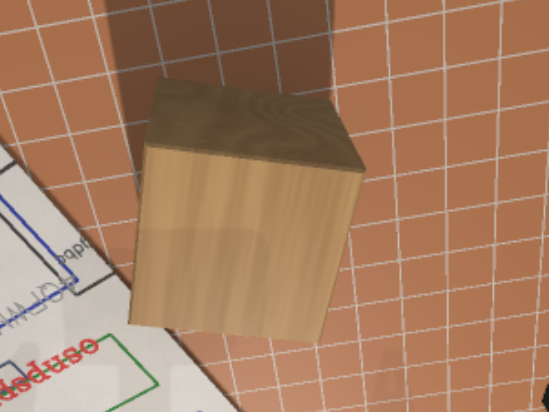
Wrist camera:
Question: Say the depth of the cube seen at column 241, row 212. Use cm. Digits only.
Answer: 13.6

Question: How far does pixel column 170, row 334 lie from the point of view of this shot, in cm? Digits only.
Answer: 20.3

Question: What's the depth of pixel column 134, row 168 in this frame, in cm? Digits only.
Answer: 17.7

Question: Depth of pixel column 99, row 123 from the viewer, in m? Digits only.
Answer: 0.170

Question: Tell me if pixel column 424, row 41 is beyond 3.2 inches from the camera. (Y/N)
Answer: Y

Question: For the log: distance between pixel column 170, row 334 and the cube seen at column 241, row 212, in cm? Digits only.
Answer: 8.1

